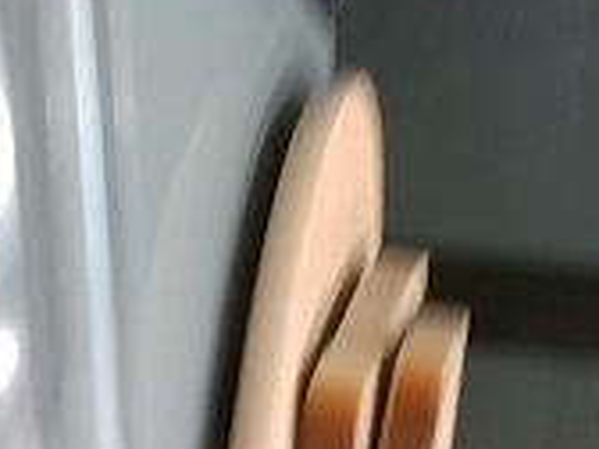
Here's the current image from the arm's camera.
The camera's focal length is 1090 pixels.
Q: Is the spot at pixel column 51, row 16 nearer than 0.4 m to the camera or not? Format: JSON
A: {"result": true}
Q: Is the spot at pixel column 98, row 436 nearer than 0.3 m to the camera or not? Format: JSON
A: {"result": true}
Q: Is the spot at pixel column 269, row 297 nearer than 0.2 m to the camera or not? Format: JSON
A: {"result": false}
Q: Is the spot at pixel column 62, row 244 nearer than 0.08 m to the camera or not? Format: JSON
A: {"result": false}
